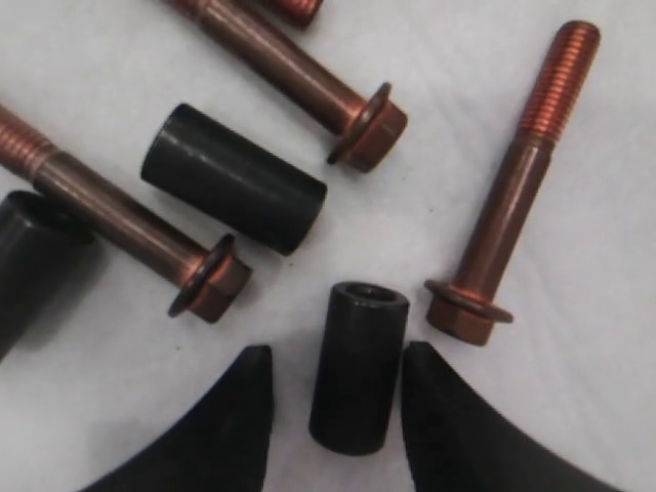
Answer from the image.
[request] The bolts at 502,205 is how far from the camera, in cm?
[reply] about 11.0 cm
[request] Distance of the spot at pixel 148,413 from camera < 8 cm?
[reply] nope
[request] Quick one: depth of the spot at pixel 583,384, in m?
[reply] about 0.130 m
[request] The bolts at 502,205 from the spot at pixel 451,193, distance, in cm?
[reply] about 1.2 cm
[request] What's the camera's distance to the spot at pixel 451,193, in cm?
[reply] about 11.7 cm
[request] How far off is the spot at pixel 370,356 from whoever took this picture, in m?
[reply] about 0.106 m
